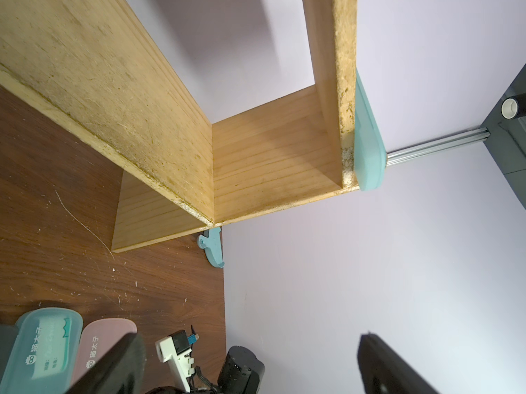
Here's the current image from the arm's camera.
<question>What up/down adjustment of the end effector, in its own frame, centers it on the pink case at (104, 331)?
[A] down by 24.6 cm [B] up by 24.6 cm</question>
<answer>[A]</answer>
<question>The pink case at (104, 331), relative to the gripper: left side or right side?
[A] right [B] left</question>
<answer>[B]</answer>
